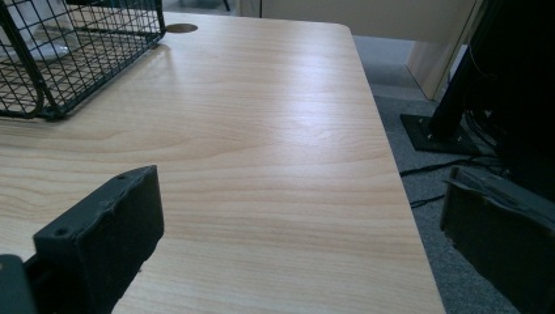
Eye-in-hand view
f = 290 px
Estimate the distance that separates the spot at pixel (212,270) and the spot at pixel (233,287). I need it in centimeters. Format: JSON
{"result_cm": 1.3}
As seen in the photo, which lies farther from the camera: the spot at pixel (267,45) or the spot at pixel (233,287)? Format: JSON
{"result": "spot at pixel (267,45)"}
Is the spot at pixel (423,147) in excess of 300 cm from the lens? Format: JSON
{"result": false}
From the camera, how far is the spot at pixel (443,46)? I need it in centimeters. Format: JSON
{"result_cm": 160.5}
